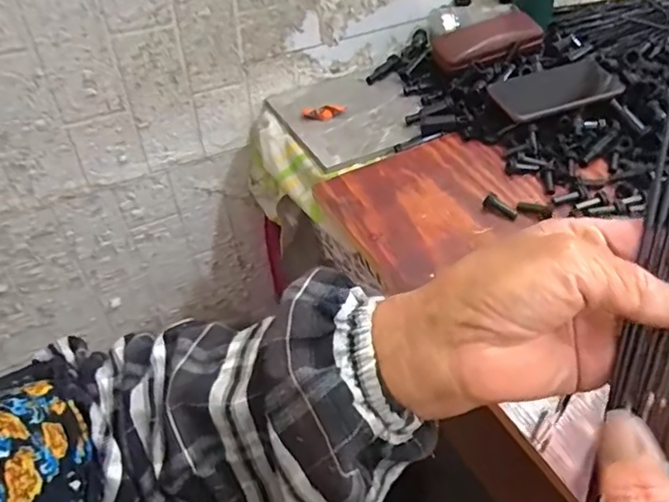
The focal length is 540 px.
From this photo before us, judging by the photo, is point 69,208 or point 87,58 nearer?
point 87,58

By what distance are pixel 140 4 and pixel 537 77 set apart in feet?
1.668

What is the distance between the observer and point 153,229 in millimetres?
856

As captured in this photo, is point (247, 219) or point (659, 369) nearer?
point (659, 369)

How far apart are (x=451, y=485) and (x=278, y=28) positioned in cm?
67.4

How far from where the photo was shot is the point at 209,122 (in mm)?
778

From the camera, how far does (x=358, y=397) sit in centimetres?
23.3

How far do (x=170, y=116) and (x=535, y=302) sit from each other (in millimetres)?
650

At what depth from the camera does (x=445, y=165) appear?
652mm

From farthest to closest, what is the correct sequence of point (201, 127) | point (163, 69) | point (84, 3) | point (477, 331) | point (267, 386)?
point (201, 127)
point (163, 69)
point (84, 3)
point (267, 386)
point (477, 331)

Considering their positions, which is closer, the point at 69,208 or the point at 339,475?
the point at 339,475

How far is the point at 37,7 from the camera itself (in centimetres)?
58.5

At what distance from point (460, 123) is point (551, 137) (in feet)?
0.376

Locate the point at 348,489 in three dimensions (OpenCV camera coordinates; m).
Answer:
(0.007, 0.100, 0.232)

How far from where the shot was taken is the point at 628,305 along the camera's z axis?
0.202 m

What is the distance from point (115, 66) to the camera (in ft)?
2.177

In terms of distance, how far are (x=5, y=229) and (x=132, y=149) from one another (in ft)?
0.626

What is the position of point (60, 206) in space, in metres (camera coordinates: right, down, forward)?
(-0.368, -0.062, 0.750)

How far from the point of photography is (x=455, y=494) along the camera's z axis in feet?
2.441

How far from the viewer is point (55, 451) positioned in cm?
25.5

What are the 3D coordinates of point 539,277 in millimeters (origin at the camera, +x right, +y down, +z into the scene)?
(78, 10, 200)

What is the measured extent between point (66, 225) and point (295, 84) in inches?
15.15

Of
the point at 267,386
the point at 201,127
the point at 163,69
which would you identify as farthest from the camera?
the point at 201,127
